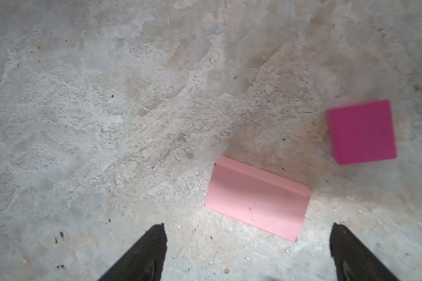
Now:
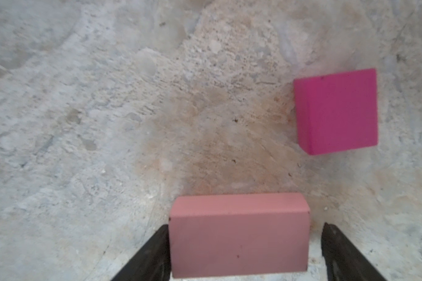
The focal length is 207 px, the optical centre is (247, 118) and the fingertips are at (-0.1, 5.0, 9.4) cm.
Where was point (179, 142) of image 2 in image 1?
[245, 155]
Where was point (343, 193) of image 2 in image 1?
[375, 199]
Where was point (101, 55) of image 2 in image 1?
[198, 99]
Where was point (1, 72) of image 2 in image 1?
[146, 112]
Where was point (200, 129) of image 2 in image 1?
[259, 145]
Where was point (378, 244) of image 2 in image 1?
[413, 249]
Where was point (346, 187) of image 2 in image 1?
[378, 194]
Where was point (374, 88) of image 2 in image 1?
[389, 114]
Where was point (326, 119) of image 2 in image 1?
[350, 137]
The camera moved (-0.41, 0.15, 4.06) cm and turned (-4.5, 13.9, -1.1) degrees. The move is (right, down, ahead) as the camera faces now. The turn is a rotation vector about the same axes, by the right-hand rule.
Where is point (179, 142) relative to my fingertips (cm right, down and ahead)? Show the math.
Match in image 1: (245, 155)
Lens distortion: small
With the camera's turn undone = (245, 155) rotated by (4.5, -13.9, 1.1) degrees = (193, 139)
Parallax in x = 193 - 179 = 14 px
Pixels from centre = 193 - 247 = -54 px
Depth = (focal length * move right - pixels from centre * move ahead) / parallax = (207 * (-0.41) - (-54) * 4.06) / 14 = (-84.87 - (-219.24)) / 14 = 134.37 / 14 = 9.6 cm
Right of the camera = (x - centre x) * depth / focal length = (179 - 247) * 9.6 / 207 = -3.2 cm
Down from the camera = (y - centre y) * depth / focal length = (142 - 118) * 9.6 / 207 = 1.1 cm
Offset = (right, down, depth) - fingertips = (-3.2, 1.1, 9.6) - (-0.1, 5.0, 9.4) = (-3.1, -3.9, 0.2) cm
Between the fingers? no
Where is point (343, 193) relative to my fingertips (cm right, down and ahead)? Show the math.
Match in image 1: (375, 199)
Lens distortion: small
With the camera's turn undone = (375, 199) rotated by (4.5, -13.9, 1.1) degrees = (310, 175)
Parallax in x = 310 - 343 = -33 px
Pixels from centre = 310 - 247 = 63 px
Depth = (focal length * move right - pixels from centre * move ahead) / parallax = (207 * (-0.41) - 63 * 4.06) / (-33) = (-84.87 - 255.78) / (-33) = -340.65 / (-33) = 10.3 cm
Right of the camera: about 4.8 cm
Down from the camera: about 3.5 cm
Offset = (right, down, depth) - fingertips = (4.8, 3.5, 10.3) - (-0.1, 5.0, 9.4) = (4.9, -1.5, 0.9) cm
Between the fingers? maybe
